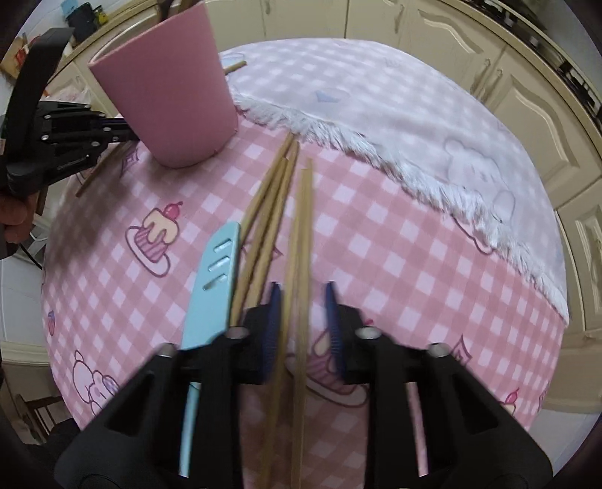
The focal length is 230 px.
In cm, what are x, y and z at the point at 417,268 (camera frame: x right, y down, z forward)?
(7.0, 2.3, 12.9)

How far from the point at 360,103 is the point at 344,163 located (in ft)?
0.220

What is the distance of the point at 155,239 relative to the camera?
138mm

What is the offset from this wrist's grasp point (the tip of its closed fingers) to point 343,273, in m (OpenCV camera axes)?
(0.022, -0.013, 0.000)

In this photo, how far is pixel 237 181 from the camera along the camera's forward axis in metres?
0.151

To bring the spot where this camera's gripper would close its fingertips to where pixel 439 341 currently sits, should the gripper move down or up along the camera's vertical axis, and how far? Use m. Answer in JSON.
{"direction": "down", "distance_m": 0.031}

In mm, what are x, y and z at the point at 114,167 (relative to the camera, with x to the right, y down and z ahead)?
(-182, -62, 163)

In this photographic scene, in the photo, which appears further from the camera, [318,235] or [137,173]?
[137,173]

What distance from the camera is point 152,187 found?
0.153 meters

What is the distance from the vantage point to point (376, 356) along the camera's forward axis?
6.6 centimetres

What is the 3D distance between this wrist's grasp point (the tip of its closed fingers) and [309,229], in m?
0.039

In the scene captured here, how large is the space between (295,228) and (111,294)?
0.482 ft

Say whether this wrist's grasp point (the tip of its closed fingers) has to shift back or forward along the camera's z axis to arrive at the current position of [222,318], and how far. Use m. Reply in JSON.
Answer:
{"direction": "back", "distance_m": 0.018}

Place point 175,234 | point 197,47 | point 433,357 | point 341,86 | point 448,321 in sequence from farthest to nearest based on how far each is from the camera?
point 341,86 > point 175,234 > point 448,321 > point 197,47 > point 433,357

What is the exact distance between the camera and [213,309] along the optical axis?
0.113 meters

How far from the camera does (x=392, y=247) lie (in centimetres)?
13.4

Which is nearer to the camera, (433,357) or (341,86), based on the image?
(433,357)

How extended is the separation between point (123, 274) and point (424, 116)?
277mm

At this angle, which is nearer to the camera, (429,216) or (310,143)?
(429,216)

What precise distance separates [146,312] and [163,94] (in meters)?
0.135

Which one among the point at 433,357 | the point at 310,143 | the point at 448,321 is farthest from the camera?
the point at 310,143

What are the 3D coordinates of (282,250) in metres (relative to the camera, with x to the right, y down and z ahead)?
(-0.012, 0.011, 0.134)

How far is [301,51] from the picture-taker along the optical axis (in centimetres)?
21.0

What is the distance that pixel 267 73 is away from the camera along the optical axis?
0.193 meters

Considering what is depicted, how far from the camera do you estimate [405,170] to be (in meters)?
0.144

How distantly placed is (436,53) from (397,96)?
680 mm
